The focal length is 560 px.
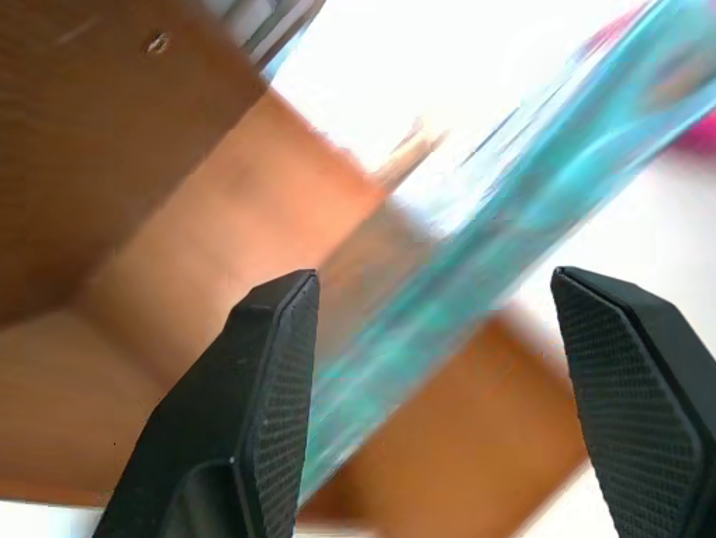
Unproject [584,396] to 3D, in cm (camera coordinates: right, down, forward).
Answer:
(3.8, 2.1, 9.1)

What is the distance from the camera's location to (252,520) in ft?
0.213

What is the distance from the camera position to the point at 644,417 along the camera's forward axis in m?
0.070

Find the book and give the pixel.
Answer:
(540, 216)

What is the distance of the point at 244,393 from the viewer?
0.068m

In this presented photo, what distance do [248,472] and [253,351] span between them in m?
0.017

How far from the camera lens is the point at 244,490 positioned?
6.3cm

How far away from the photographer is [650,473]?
6.9 cm

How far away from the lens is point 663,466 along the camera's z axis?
66mm

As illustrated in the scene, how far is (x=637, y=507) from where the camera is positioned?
7.3 centimetres

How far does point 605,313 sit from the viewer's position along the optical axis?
0.081 meters

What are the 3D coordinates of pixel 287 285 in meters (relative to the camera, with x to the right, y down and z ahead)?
(-0.011, 0.003, 0.092)

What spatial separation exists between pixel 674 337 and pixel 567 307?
26 mm
